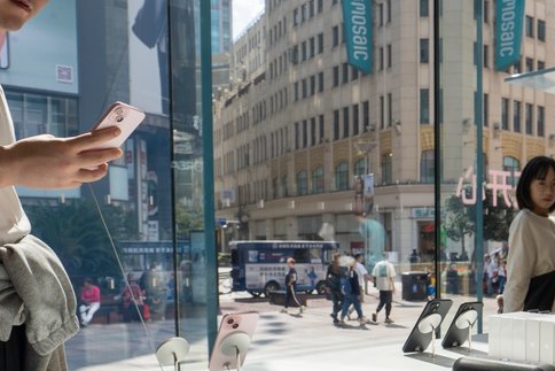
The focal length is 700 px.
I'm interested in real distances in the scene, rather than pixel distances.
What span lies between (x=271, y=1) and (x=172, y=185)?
68.5ft

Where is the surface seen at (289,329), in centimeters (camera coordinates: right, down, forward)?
(18, 213, 1033)

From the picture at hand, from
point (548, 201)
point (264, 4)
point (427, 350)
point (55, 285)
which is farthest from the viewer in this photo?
point (264, 4)

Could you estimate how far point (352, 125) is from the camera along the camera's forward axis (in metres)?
21.3

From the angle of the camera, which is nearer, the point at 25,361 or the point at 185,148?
the point at 25,361

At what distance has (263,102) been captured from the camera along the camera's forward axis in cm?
2457

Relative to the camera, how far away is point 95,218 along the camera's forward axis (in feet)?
8.40

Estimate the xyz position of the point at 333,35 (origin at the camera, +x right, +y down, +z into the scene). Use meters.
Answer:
(1.77, -4.42, 21.74)

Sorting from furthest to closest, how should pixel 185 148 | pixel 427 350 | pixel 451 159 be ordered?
pixel 451 159 → pixel 185 148 → pixel 427 350

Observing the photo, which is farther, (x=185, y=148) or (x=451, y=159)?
(x=451, y=159)

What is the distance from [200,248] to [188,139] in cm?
37

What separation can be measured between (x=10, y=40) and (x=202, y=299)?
3.59ft

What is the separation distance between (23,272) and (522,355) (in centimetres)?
89

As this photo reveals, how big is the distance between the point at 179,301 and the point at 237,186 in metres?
22.6

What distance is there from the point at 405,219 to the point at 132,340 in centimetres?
1872

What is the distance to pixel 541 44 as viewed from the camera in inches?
961

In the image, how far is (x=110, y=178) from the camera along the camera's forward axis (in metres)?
2.55

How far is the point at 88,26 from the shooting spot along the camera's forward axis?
2.70m

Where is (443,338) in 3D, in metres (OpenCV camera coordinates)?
(0.42, 0.39, 1.72)

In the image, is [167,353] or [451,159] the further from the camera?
[451,159]

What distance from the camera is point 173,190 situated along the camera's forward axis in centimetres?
241

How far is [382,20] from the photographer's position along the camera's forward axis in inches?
844

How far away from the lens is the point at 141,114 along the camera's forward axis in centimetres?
113
